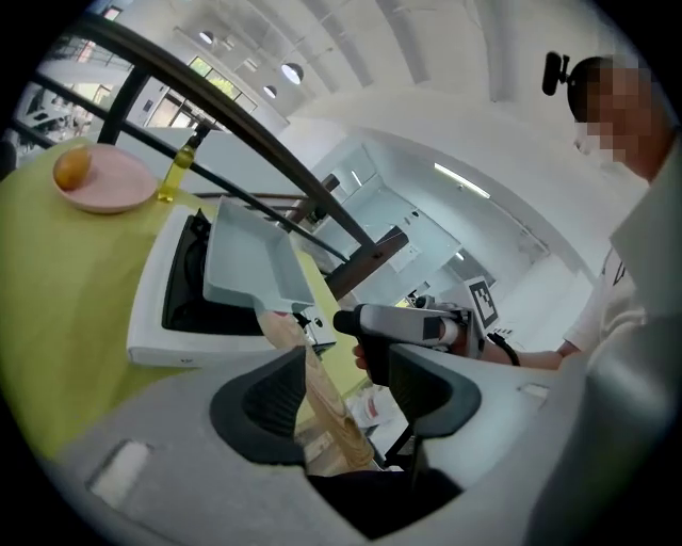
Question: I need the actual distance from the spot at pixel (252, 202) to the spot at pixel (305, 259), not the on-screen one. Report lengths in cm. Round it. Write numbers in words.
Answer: Thirty-three centimetres

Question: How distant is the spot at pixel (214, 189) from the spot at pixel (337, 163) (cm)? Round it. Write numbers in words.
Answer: Two hundred forty-three centimetres

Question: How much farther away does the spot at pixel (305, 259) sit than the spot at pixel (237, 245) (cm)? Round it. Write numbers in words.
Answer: Forty-eight centimetres

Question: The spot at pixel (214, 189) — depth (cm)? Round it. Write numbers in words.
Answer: One hundred forty-one centimetres

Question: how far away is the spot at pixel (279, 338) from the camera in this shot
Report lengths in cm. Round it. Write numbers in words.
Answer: Fifteen centimetres

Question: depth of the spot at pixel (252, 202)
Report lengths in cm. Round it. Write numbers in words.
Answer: Fifty-five centimetres

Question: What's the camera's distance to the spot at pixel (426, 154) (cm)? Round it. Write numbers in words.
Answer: One hundred forty-eight centimetres

